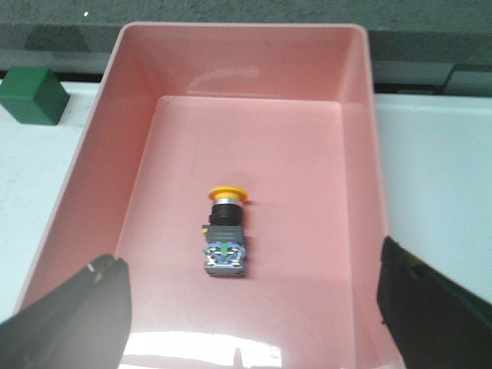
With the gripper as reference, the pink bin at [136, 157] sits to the left.
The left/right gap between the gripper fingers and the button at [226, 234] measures 1.9 cm to the left.
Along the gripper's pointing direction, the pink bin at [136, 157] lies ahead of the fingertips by 28.4 cm.
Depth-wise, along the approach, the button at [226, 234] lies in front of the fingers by 19.3 cm.
